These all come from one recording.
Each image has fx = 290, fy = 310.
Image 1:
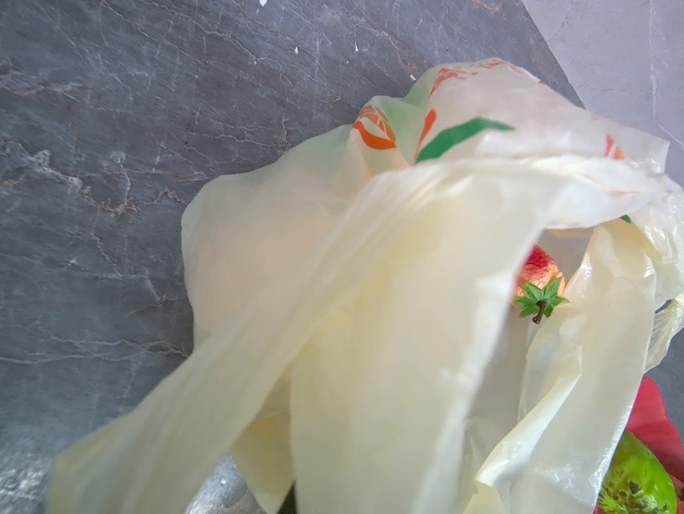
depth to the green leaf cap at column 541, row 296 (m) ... 0.231
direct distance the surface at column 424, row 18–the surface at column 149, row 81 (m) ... 0.246
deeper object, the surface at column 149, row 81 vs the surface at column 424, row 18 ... surface at column 424, row 18
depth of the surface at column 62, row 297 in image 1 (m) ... 0.114
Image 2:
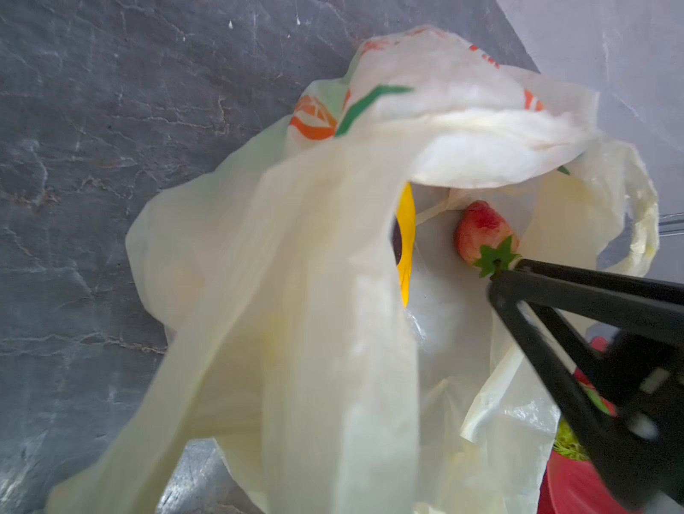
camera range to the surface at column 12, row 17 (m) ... 0.121
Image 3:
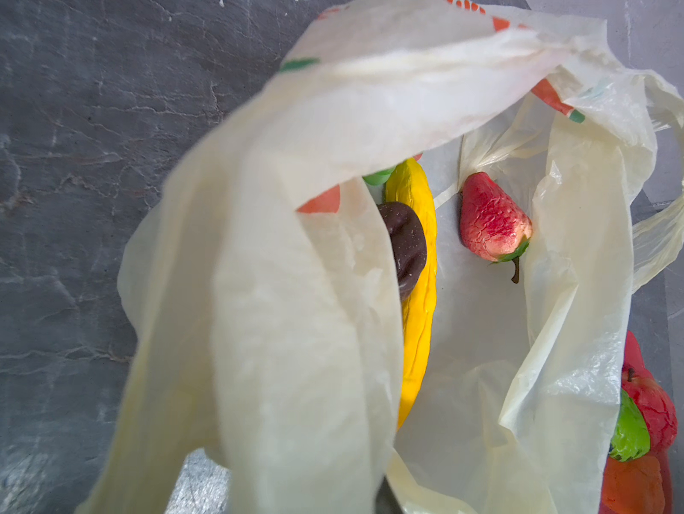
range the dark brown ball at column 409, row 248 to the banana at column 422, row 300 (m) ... 0.033
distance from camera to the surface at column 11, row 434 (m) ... 0.106
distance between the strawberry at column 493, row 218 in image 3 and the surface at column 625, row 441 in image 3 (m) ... 0.216
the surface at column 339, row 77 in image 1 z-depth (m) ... 0.199
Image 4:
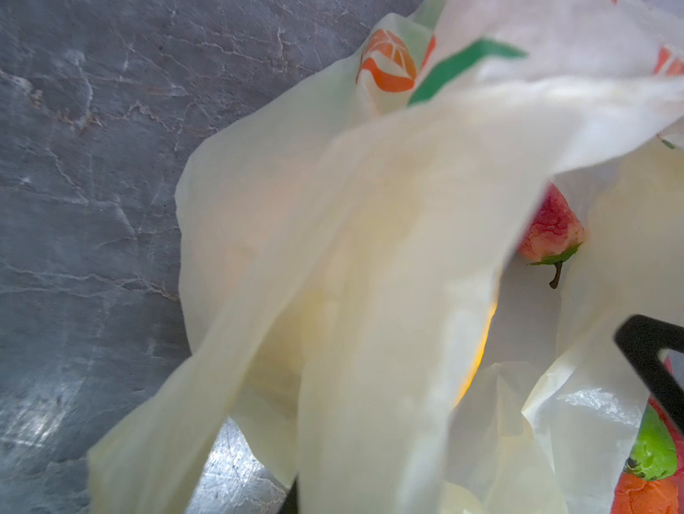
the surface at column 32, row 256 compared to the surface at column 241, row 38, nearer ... surface at column 32, row 256
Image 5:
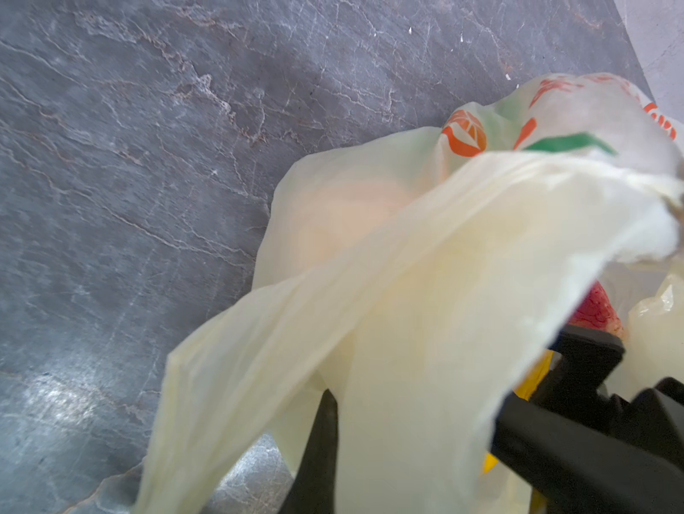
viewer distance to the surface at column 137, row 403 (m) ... 0.120
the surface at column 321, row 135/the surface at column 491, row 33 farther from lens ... surface at column 491, row 33
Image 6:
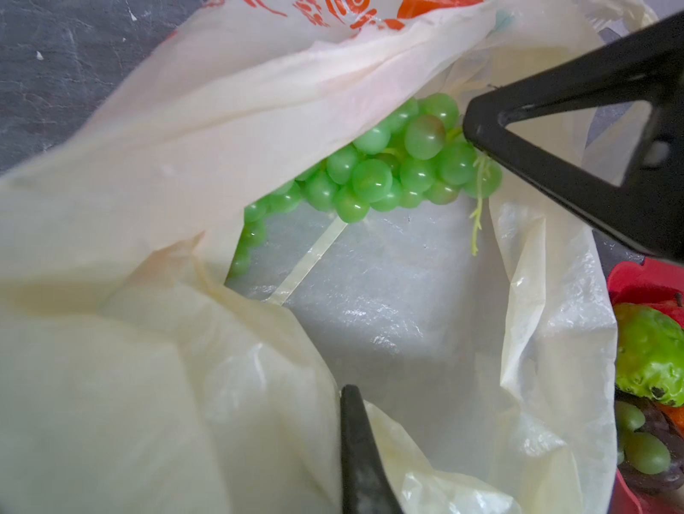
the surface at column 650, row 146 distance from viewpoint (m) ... 0.077
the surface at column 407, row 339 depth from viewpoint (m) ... 0.196
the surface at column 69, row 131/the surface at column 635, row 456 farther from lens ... surface at column 635, row 456
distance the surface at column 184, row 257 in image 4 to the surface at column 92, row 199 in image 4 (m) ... 0.037
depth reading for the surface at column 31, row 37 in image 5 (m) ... 0.108
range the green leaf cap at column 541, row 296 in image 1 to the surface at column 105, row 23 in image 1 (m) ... 0.318
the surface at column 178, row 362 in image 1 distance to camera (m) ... 0.133
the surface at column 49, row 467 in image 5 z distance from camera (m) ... 0.108
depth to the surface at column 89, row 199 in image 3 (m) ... 0.123
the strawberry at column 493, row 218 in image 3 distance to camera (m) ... 0.227
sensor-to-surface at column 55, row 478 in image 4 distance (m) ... 0.104
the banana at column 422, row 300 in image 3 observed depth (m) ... 0.180
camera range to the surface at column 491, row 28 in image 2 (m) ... 0.380
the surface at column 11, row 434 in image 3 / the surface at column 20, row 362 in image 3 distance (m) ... 0.023
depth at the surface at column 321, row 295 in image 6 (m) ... 0.179
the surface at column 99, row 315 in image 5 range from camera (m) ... 0.115
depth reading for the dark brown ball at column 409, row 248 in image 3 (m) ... 0.170
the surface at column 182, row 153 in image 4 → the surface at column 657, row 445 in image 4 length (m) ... 0.402
